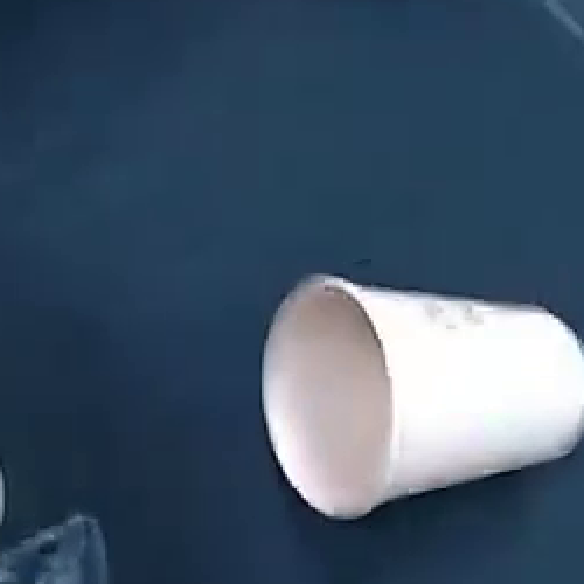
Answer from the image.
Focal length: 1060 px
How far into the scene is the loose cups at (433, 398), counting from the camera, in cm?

approximately 32.2 cm

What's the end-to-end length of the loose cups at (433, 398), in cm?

approximately 11.1 cm

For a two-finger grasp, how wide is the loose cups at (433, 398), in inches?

approximately 2.5 in

